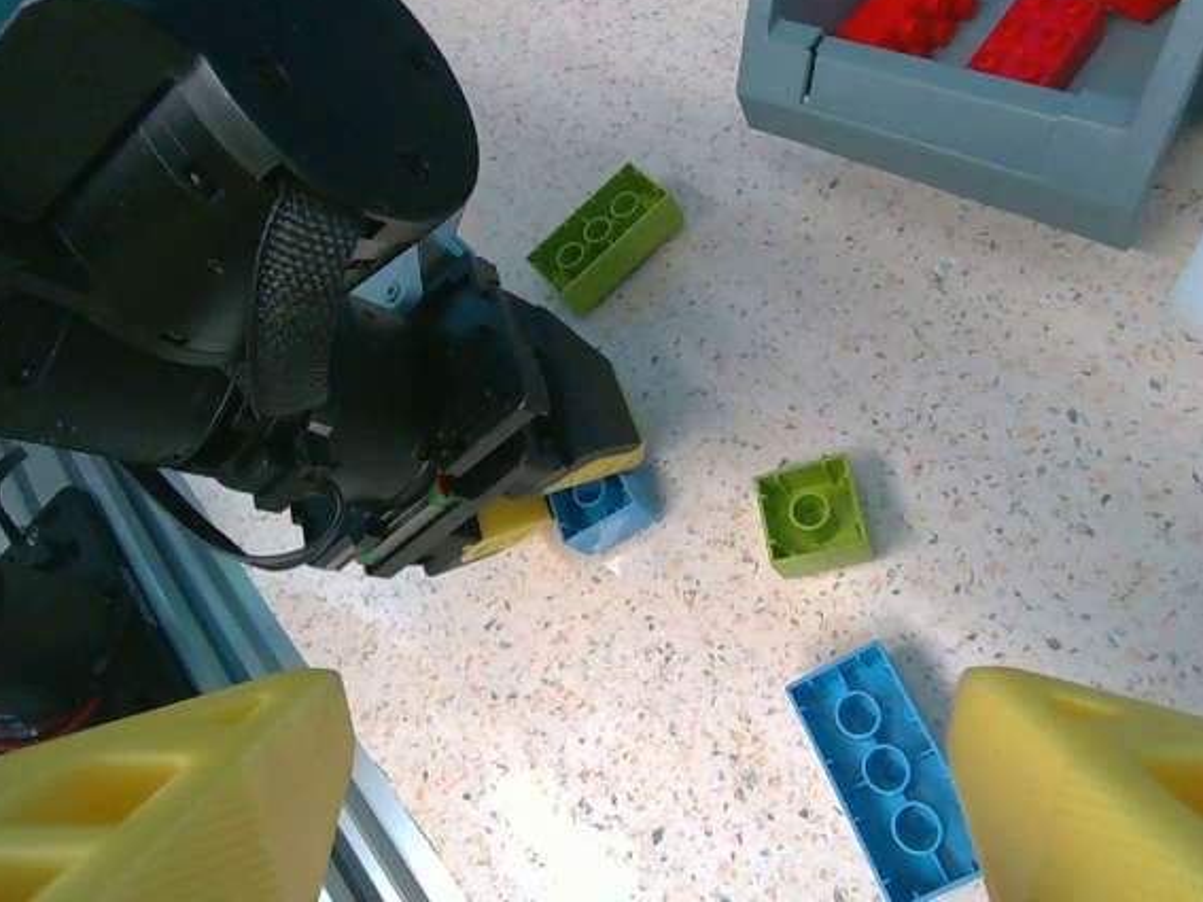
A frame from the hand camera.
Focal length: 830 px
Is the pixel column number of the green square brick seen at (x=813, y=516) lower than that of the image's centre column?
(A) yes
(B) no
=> (B) no
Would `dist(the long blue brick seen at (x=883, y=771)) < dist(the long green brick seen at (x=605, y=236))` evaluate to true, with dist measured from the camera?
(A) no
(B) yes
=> (B) yes
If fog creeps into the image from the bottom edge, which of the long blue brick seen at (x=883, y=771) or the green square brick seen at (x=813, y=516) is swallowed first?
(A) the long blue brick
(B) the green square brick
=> (A) the long blue brick
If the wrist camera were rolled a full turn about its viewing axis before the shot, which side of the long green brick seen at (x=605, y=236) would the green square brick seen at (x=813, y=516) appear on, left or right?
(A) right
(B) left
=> (A) right
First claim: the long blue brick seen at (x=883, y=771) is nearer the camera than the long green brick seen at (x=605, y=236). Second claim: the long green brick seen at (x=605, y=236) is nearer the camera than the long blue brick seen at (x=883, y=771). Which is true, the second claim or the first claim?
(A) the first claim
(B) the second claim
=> (A) the first claim
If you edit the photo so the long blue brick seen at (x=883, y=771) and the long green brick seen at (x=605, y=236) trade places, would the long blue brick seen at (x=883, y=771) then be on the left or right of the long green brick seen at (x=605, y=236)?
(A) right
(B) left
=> (B) left
